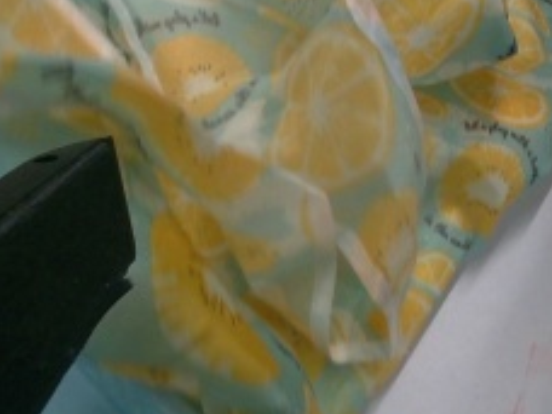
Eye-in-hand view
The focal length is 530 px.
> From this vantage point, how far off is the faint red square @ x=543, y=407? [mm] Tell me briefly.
Roughly 214 millimeters.
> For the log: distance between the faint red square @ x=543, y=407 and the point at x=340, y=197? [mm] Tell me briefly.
Close to 132 millimeters.
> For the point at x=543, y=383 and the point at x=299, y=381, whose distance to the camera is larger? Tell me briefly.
The point at x=543, y=383.
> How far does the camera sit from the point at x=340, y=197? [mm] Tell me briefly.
Estimated at 193 millimeters.
